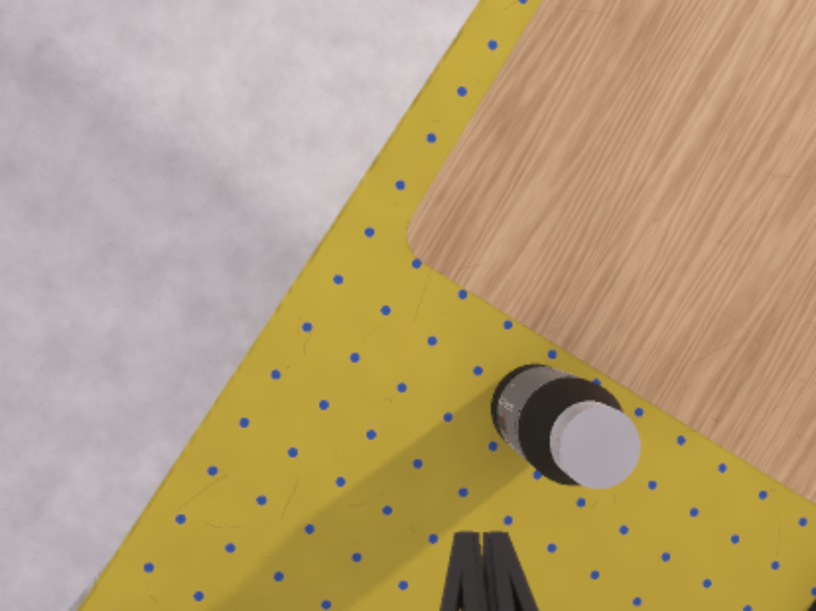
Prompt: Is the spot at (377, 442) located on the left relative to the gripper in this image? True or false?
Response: true

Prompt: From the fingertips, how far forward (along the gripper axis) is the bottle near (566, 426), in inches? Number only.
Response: 4.5

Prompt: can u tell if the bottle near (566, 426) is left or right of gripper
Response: right

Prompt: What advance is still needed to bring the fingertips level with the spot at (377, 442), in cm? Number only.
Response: 18.2

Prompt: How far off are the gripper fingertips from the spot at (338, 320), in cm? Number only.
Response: 21.4

